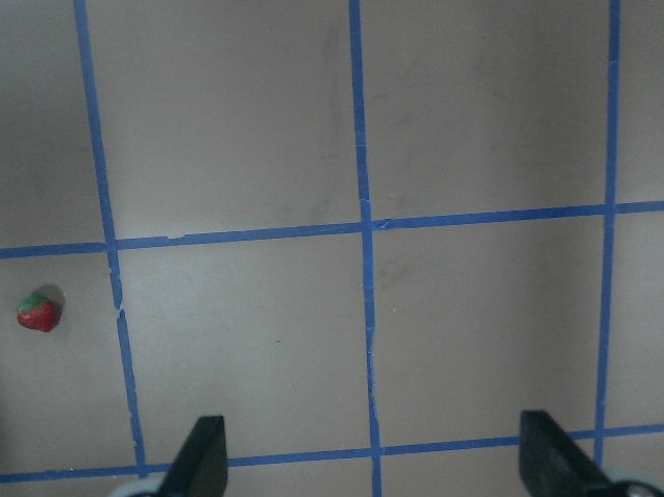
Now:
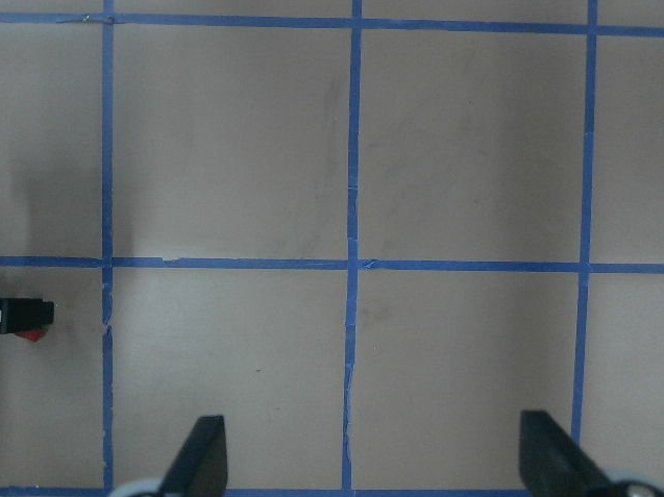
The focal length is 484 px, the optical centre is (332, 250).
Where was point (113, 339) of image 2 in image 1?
[127, 322]
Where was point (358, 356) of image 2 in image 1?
[378, 319]
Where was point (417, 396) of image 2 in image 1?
[441, 353]
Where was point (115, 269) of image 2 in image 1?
[120, 252]
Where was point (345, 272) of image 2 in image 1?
[359, 235]
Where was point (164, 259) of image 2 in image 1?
[169, 238]
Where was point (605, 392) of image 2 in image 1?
[632, 334]
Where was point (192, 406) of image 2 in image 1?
[214, 382]
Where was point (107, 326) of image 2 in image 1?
[120, 310]
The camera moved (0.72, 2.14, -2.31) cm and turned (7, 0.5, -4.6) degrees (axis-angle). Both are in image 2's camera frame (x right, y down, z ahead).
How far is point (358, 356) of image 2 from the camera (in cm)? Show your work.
Match in image 1: (378, 319)
Lens distortion: small
With the camera's turn undone = (378, 319) rotated by (-7, -0.5, 4.6) degrees = (367, 384)
Disparity in y = 384 − 356 = 28 px
Pixels from centre = 384 − 250 = 134 px
Depth = (focal length × move down − pixels from centre × move ahead) ÷ disparity = (484 × 2.14 − 134 × (-2.31)) ÷ 28 = (1035.76 − (-309.54)) ÷ 28 = 1345.3 ÷ 28 = 48.0 cm
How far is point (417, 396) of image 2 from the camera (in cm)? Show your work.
Match in image 1: (441, 353)
Lens distortion: small
With the camera's turn undone = (441, 353) rotated by (-7, -0.5, 4.6) degrees = (429, 425)
Disparity in y = 425 − 396 = 29 px
Pixels from centre = 425 − 250 = 175 px
Depth = (focal length × move down − pixels from centre × move ahead) ÷ disparity = (484 × 2.14 − 175 × (-2.31)) ÷ 29 = (1035.76 − (-404.25)) ÷ 29 = 1440.01 ÷ 29 = 49.7 cm
